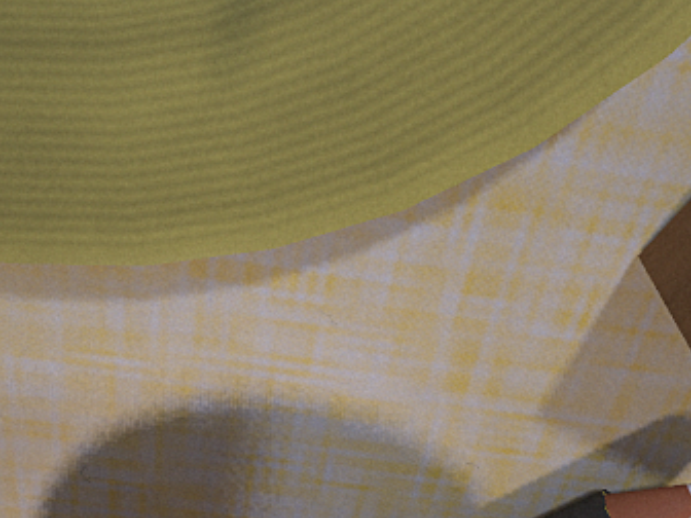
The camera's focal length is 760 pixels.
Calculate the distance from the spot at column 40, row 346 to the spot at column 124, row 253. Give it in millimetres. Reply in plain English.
That's roughly 47 mm.
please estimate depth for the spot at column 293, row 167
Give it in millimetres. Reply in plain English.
Roughly 114 mm.
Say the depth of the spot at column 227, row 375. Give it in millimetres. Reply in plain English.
I'd estimate 157 mm.
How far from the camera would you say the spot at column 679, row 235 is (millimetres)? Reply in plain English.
That's 129 mm.
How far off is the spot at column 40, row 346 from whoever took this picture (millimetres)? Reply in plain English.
155 mm from the camera.
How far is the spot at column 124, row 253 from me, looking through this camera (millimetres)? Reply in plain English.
The camera is 121 mm from the spot at column 124, row 253.
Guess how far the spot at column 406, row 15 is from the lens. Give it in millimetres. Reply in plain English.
Roughly 105 mm from the viewpoint.
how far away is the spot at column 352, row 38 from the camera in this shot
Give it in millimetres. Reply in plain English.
Close to 107 mm.
